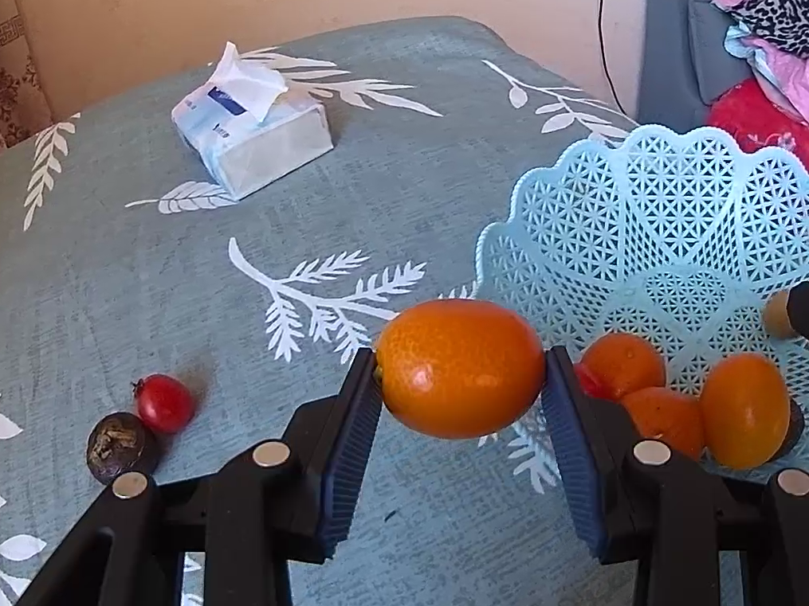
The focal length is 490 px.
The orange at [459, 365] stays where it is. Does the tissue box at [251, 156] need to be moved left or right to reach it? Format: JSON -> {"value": "right"}
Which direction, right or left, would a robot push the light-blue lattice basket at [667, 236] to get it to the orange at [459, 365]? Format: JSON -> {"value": "left"}
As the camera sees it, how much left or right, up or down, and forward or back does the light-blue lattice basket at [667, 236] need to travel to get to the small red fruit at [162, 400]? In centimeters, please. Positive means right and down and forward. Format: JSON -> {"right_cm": -25.9, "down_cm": 7.8, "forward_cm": -7.2}
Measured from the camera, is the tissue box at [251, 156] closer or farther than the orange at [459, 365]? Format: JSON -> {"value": "farther"}
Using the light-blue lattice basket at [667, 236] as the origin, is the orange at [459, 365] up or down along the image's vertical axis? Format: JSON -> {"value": "down"}
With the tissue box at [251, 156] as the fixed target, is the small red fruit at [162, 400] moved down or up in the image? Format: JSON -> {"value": "up"}
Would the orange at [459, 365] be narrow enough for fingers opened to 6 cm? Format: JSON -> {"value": true}
